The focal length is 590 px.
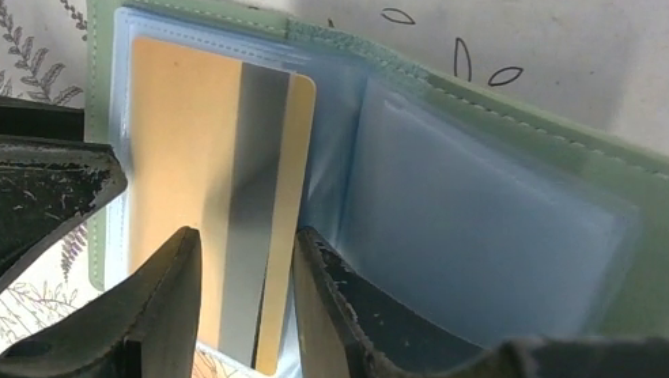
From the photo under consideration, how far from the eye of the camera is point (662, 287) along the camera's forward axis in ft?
0.432

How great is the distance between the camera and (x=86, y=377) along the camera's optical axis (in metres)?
0.051

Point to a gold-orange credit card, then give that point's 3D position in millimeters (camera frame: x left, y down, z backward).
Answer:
(184, 148), at (40, -11, -151)

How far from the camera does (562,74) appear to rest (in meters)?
0.124

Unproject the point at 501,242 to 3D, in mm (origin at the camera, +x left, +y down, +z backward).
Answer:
(-36, 12, -137)

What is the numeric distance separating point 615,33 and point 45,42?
0.506ft

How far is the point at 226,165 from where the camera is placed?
0.504 feet

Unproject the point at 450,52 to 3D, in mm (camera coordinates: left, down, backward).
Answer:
(-24, -30, -130)

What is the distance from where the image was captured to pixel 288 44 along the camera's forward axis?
0.143 metres

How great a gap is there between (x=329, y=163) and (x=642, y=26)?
7.1 centimetres

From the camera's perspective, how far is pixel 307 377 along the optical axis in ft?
0.365

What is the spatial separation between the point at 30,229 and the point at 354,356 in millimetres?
109

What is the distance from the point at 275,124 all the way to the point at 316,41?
0.023m

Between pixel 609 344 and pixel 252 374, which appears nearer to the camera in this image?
pixel 609 344

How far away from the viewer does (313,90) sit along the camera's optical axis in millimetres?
141

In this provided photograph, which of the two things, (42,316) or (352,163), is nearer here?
(352,163)

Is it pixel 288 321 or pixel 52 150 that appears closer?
pixel 52 150

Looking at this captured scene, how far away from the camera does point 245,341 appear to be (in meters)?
0.172
